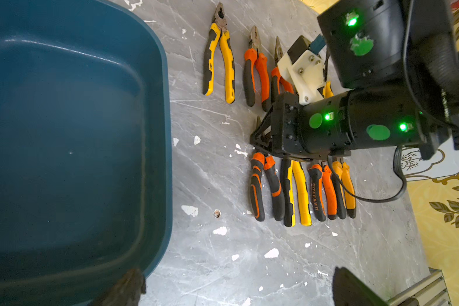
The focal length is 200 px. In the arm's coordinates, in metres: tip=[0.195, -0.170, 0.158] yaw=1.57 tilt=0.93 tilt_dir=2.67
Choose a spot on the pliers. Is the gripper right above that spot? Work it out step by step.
Pliers: pixel (219, 28)
Where the gripper would land: (165, 254)
Offset right in the picture: about 0.046 m
Offset up in the picture: about 0.324 m
Picture right, in the arm's axes = (cos(yaw), sin(yaw)) = (cos(1.57), sin(1.57)) = (0.001, 1.000)
Picture up, in the arm's axes = (-sin(yaw), cos(yaw)) = (-1.000, 0.001)
Move = offset right * picture right + offset up * picture up = 0.046 * (0.001, 1.000) + 0.324 * (-1.000, 0.001) = (-0.324, 0.046) m
Target = tip + move = (0.195, -0.170) + (-0.324, 0.046) = (-0.129, -0.124) m
Distance to move = sqrt((-0.324)^2 + 0.046^2) = 0.327 m
Lined up (within 0.02 m)? 0.327 >= 0.02, so no
